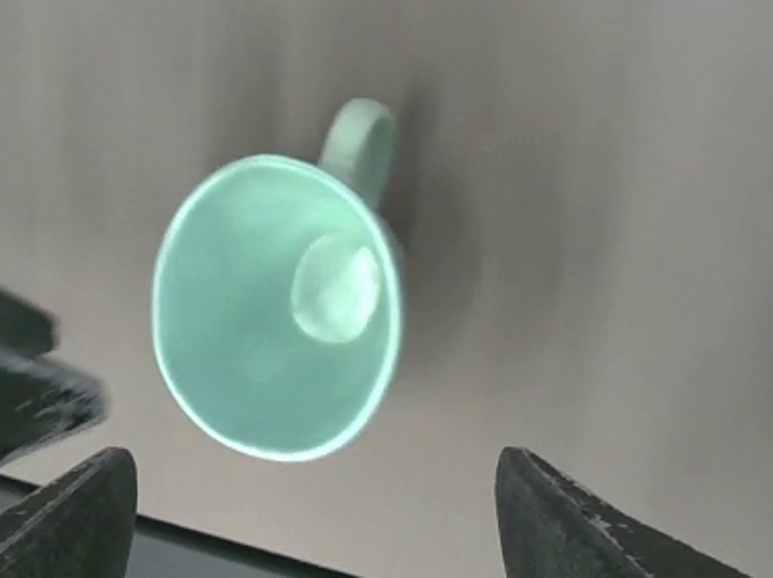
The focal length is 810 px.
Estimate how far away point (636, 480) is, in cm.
27.3
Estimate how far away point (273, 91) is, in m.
0.298
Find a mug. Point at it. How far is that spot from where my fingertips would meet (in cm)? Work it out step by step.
Where the fingertips would meet: pixel (314, 464), depth ≈ 14.9 cm
Mug: pixel (277, 308), depth ≈ 30.2 cm
Forward = object depth - fingertip depth = 30.2 - 14.9 = 15.3 cm
Right of the fingertips ≈ -1.7 cm
Down from the fingertips ≈ -3.8 cm
Straight-line distance = √(forward² + right² + down²) = √(15.3² + (-1.7)² + (-3.8)²) = 15.9 cm
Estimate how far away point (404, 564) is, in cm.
31.8
